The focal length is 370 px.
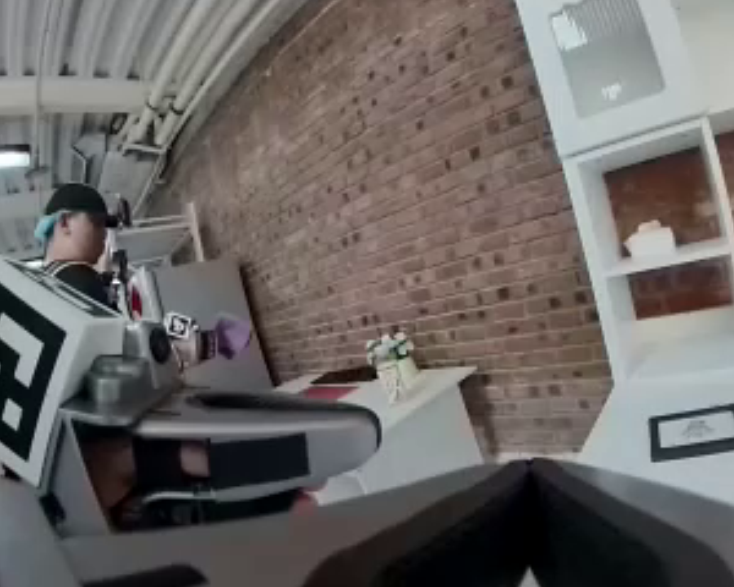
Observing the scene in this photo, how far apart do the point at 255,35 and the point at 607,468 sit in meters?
2.548

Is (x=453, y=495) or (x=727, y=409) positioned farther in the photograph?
(x=727, y=409)

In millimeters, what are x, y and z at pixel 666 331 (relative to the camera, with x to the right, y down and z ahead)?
(735, 109, 715)

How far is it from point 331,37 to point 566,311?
1.594m

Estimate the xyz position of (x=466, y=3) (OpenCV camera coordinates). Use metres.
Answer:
(0.254, -1.003, 1.056)

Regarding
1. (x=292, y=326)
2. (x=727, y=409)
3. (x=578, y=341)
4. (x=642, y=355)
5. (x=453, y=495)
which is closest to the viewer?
(x=453, y=495)

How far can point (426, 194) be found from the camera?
132.5 cm

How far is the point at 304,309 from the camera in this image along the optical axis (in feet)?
6.853

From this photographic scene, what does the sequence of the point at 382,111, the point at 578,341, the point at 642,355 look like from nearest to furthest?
the point at 642,355
the point at 578,341
the point at 382,111

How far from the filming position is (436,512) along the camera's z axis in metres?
0.079

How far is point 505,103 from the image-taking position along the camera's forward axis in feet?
3.360

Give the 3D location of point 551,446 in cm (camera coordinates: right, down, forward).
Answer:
(61.3, 56.4, 114.7)

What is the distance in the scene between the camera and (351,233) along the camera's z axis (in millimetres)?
1680

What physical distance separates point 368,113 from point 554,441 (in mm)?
1468

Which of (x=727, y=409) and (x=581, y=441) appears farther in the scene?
(x=581, y=441)

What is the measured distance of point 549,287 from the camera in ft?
3.401

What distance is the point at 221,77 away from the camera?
2.362m

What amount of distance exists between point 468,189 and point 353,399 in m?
0.850

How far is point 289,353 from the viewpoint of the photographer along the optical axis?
91.39 inches

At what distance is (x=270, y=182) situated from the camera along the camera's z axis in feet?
6.985

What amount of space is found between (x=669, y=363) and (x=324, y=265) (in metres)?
1.552

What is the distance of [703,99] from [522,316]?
0.849 meters

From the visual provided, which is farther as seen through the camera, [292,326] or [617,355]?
[292,326]
